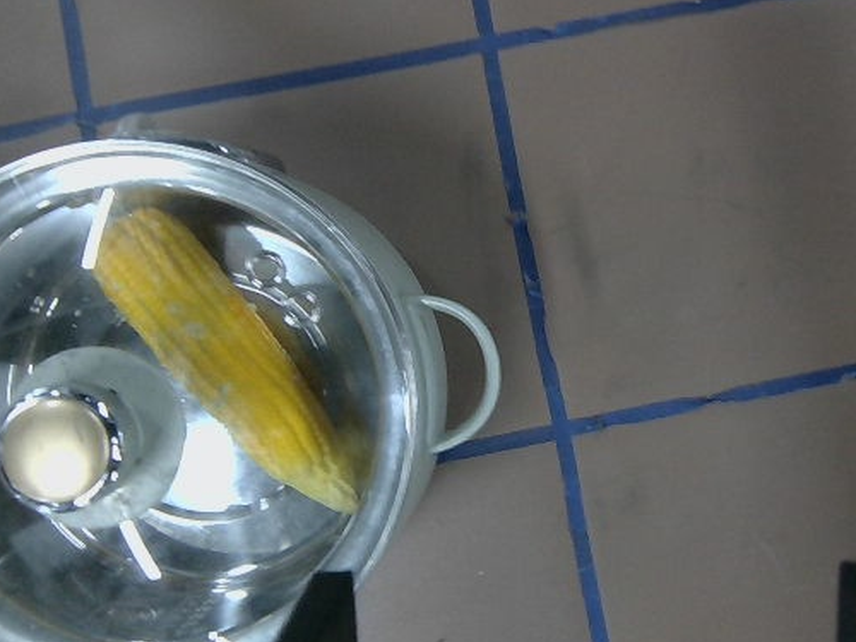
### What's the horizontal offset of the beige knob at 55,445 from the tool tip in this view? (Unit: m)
Left by 0.179m

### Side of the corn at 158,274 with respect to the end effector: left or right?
Left

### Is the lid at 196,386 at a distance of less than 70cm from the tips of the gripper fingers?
Yes

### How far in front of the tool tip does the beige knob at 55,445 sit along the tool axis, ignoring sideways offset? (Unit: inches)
4.6in

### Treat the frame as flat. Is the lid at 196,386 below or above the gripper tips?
Above

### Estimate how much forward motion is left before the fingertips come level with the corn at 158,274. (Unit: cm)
22.1cm

